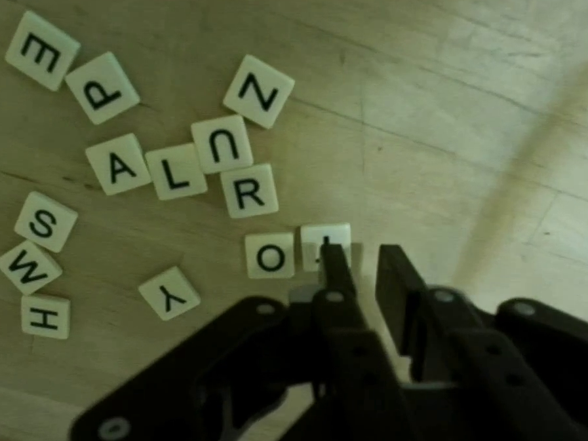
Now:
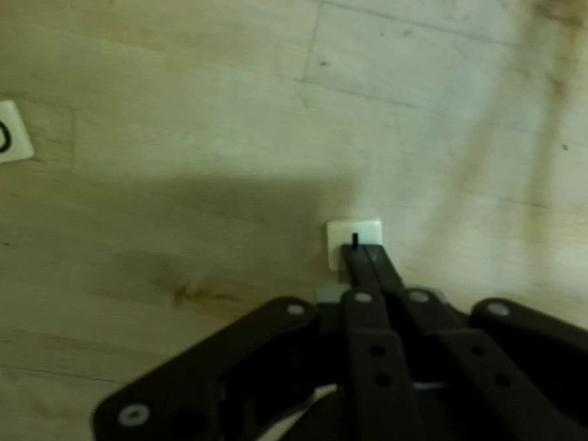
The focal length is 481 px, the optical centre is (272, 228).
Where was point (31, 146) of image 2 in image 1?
[294, 267]
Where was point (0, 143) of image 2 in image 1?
[274, 264]
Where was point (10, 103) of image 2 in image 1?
[290, 235]
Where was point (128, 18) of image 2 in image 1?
[404, 185]
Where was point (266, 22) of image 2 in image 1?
[510, 199]
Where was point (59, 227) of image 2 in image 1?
hidden
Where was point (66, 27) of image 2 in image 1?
[352, 185]
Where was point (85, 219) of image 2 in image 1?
hidden
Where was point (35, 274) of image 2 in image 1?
hidden
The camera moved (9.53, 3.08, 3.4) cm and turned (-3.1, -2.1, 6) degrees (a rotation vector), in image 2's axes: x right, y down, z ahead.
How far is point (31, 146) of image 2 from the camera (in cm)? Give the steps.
Same point in image 1: (294, 267)
Lens distortion: small
Without the rotation = (294, 267) rotated by (3.1, 2.1, -6) degrees = (314, 238)
Disparity in x = 314 − 31 = 283 px
Pixels from centre = 314 − 272 = 42 px
Depth = (focal length × move right − pixels from centre × move ahead) / disparity = (481 × 9.53 − 42 × 3.4) / 283 = (4583.93 − 142.8) / 283 = 4441.13 / 283 = 15.7 cm
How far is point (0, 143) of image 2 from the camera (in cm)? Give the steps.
Same point in image 1: (274, 264)
Lens distortion: small
Without the rotation = (274, 264) rotated by (3.1, 2.1, -6) degrees = (294, 237)
Disparity in x = 294 − 0 = 294 px
Pixels from centre = 294 − 272 = 22 px
Depth = (focal length × move right − pixels from centre × move ahead) / disparity = (481 × 9.53 − 22 × 3.4) / 294 = (4583.93 − 74.8) / 294 = 4509.13 / 294 = 15.3 cm
